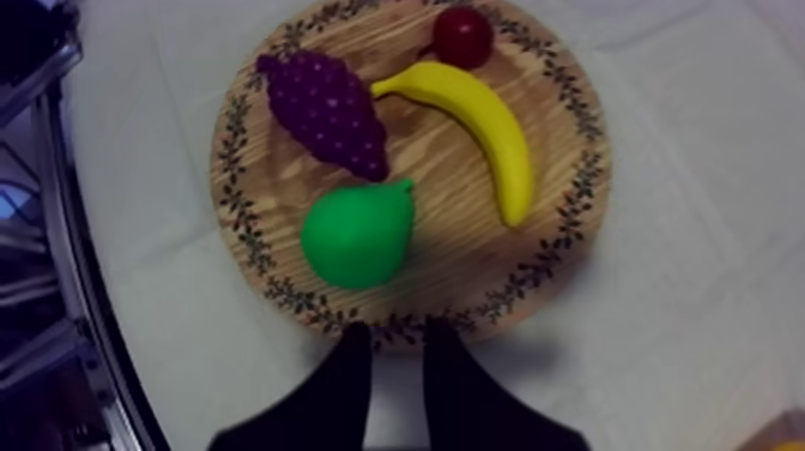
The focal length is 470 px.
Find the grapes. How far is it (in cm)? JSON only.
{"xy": [326, 110], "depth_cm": 29.7}
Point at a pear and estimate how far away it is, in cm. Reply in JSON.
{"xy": [356, 234], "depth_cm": 27.0}
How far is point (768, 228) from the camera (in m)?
0.310
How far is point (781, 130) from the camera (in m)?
0.327
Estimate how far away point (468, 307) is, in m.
0.300
